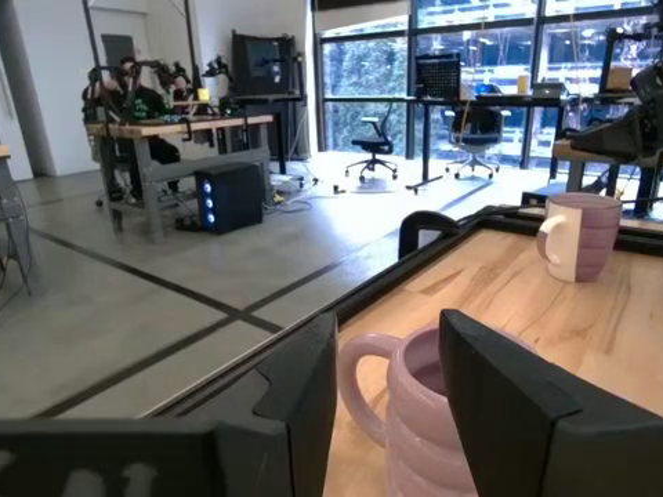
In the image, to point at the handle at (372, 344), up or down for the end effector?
down
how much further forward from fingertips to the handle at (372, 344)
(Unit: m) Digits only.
0.144
